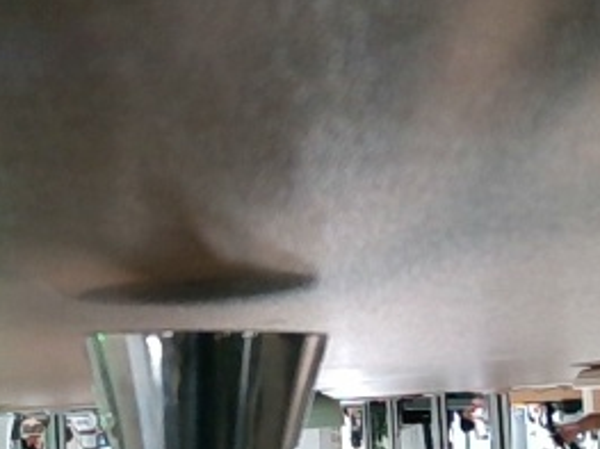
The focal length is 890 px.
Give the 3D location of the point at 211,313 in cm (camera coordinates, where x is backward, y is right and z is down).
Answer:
(-17.7, -1.8, 1.8)

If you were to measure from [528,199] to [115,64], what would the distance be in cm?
5.7

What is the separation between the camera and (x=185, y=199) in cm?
8.8

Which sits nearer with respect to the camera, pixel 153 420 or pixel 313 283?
pixel 153 420

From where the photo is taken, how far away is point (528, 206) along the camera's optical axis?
10.2cm

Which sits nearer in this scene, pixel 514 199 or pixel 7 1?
pixel 7 1

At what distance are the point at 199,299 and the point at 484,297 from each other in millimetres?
64

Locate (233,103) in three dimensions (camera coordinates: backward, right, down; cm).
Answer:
(-6.3, -0.5, -0.8)

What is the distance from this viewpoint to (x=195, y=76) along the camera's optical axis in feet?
0.19

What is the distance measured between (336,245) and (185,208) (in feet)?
0.10

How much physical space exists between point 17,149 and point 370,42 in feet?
0.10

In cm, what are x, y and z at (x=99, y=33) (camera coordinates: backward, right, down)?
(-5.1, -1.1, -1.1)

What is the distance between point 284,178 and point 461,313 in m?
0.15

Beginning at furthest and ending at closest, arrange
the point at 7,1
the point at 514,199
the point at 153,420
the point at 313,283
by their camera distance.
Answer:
the point at 313,283 → the point at 153,420 → the point at 514,199 → the point at 7,1

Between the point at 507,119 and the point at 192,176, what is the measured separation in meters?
0.03

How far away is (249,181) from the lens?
0.275 ft

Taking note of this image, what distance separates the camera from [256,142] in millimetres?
72

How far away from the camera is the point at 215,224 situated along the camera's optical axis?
0.10 metres

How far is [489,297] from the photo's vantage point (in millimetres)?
189

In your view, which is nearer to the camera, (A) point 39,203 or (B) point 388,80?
(B) point 388,80

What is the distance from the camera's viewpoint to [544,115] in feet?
0.23

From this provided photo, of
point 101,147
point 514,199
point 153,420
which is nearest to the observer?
point 101,147

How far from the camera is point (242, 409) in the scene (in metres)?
0.12
